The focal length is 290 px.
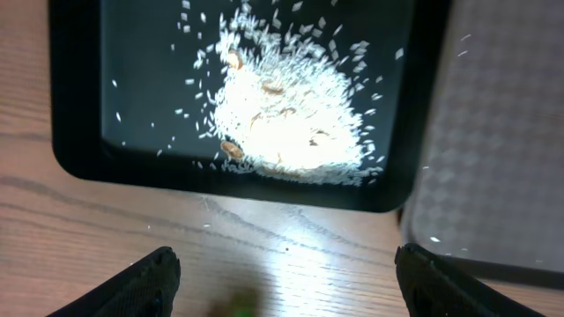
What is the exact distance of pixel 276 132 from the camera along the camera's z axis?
239 millimetres

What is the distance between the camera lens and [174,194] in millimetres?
261

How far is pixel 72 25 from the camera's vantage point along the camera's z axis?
0.686 feet

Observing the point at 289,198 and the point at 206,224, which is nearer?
the point at 289,198

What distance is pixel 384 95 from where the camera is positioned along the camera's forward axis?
0.24m

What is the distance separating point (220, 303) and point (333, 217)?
14.1 centimetres

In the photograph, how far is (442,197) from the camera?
254mm

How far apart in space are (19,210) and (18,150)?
58mm

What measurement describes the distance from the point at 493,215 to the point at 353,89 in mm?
171

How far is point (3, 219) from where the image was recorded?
0.27m

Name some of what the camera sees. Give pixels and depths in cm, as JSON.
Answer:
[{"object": "rice", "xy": [291, 123], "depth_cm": 23.6}, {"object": "black tray", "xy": [140, 53], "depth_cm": 23.5}]

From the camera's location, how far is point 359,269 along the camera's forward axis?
27.2 centimetres

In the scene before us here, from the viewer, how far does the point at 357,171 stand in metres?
0.25

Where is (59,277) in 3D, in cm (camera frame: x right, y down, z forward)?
(-22.1, 11.7, 27.8)

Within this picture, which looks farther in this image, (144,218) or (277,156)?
(144,218)

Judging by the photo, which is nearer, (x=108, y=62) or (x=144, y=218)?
(x=108, y=62)

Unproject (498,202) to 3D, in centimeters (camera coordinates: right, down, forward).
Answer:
(19.2, 3.8, 25.4)

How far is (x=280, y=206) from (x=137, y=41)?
184 millimetres
